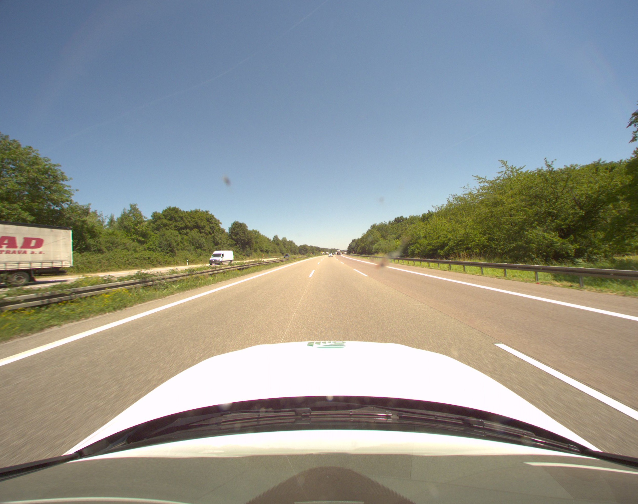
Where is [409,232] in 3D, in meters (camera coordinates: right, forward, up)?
(15.47, 42.68, 3.18)

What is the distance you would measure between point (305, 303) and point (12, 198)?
37781 millimetres

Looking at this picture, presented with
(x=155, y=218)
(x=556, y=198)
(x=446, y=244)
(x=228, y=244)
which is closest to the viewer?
(x=556, y=198)

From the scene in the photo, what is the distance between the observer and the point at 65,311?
6.14m

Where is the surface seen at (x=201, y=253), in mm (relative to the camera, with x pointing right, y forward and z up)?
(-30204, 59041, -797)

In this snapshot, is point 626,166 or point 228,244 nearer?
point 626,166

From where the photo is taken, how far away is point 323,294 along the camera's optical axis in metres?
8.89

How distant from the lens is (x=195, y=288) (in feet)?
37.8

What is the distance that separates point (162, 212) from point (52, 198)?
36.5m

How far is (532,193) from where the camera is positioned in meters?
19.2

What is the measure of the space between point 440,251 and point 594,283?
19.0 metres

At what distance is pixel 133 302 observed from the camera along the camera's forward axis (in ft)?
26.4

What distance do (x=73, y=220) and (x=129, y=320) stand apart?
33689 mm

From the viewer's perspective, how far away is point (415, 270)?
1967cm

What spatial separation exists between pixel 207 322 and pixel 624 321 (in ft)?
29.1

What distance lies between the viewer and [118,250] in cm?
3558

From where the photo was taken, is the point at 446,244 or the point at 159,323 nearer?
the point at 159,323

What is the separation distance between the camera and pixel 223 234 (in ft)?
254

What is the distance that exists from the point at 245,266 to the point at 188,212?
5327cm

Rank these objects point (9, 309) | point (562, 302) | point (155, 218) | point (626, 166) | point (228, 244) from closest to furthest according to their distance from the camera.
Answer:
point (9, 309)
point (562, 302)
point (626, 166)
point (155, 218)
point (228, 244)

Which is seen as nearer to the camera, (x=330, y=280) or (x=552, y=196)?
(x=330, y=280)

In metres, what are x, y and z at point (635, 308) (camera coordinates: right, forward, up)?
(7.74, 5.91, -1.41)

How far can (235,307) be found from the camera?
22.8ft
